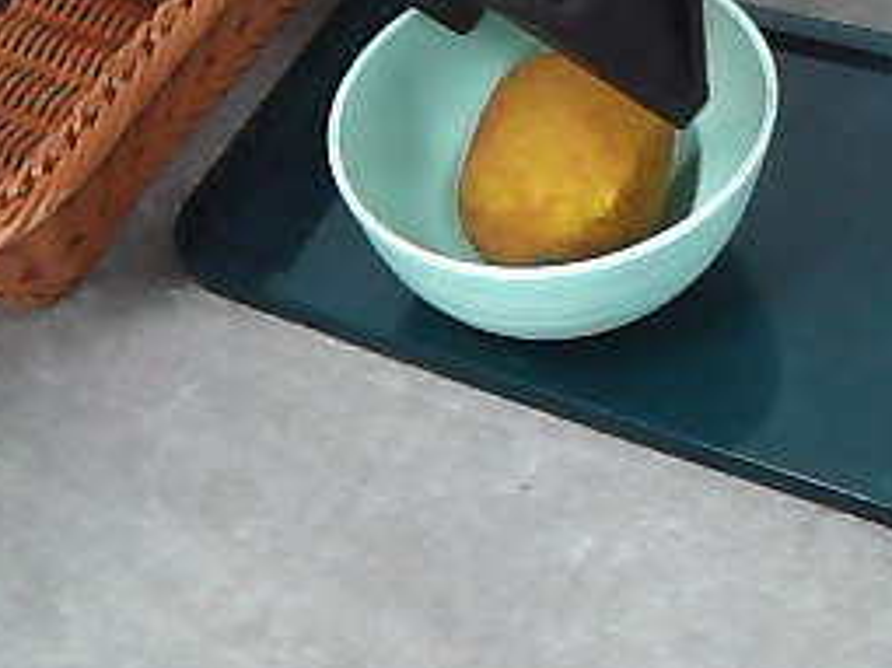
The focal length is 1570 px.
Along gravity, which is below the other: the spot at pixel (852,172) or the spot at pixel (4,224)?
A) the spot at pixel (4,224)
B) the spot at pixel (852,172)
B)
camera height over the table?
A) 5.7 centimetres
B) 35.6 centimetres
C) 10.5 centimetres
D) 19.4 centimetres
B)
